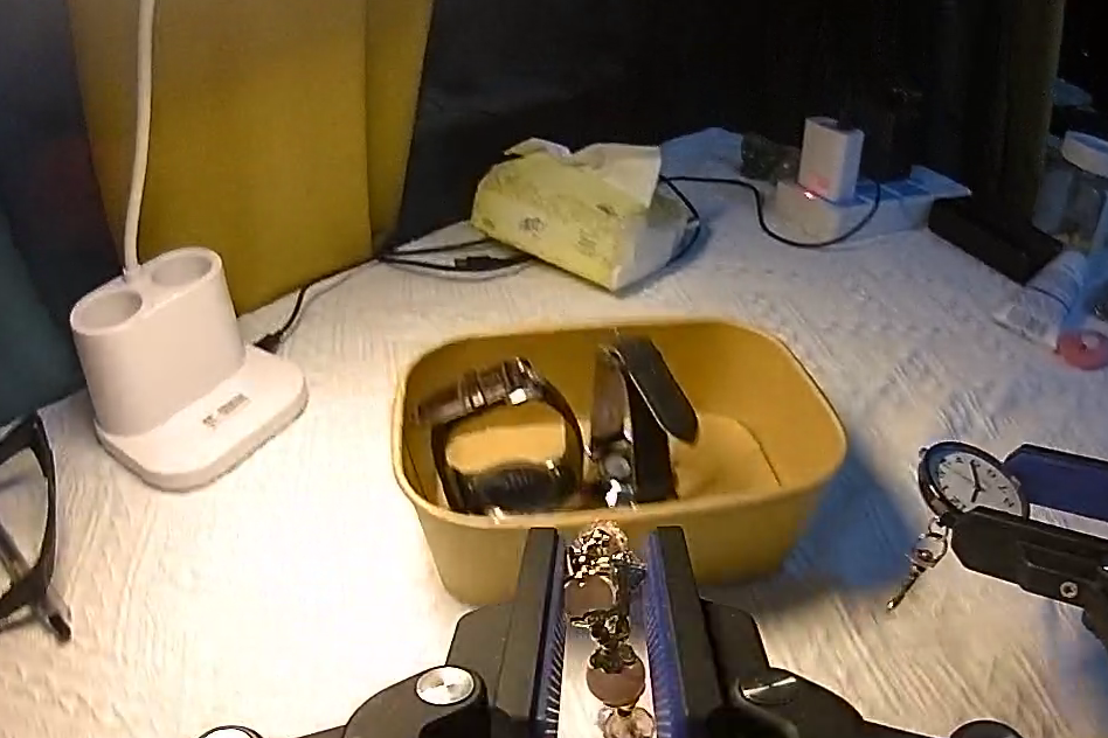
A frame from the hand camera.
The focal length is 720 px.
### Explaining to a person looking back at the camera: is the lit white desk lamp near [191, 402] on their left or right relative to the tissue pack near [582, 215]?
Right.

### If you covered the left half of this photo with your hand, would most of the lit white desk lamp near [191, 402] still be visible?
No.

### If the photo were a map with north at the top, would the lit white desk lamp near [191, 402] be north of the tissue pack near [582, 215]?
No.

